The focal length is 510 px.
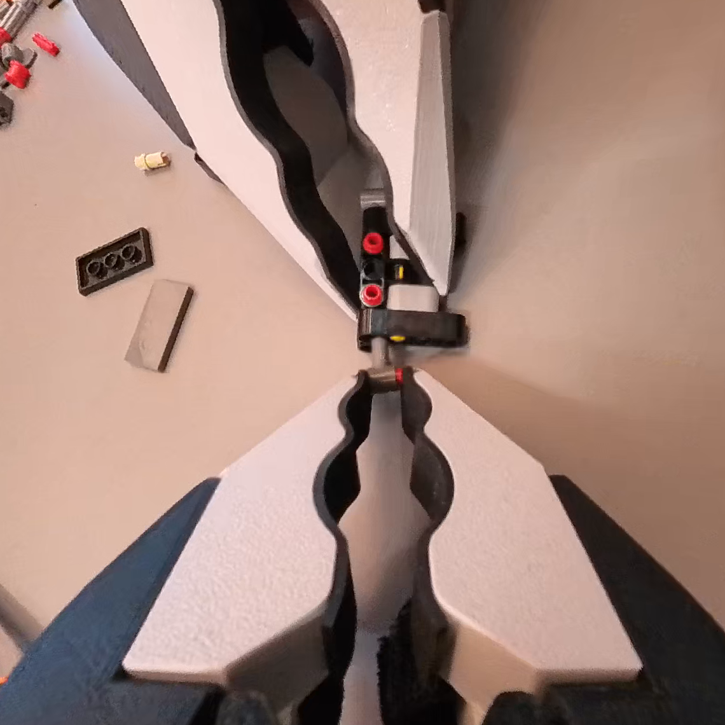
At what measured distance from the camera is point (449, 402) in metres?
0.115

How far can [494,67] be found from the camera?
0.590 ft

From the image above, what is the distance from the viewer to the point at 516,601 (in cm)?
6.6

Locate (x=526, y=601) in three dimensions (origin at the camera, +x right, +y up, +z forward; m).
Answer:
(0.023, -0.034, 0.066)

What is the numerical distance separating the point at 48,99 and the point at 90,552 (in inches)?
7.98

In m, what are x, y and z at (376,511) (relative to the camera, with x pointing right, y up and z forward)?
(0.005, -0.045, 0.144)

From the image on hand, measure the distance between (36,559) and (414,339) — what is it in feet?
0.503

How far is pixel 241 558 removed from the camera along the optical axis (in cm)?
7.5

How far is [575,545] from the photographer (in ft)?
0.246

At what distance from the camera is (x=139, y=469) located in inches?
6.91

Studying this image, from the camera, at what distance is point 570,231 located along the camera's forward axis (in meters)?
0.153

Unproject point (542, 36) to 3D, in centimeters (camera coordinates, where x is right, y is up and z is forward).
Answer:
(5.9, 10.1, 17.7)

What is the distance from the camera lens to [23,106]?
0.258 m

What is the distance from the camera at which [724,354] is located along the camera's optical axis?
128 millimetres
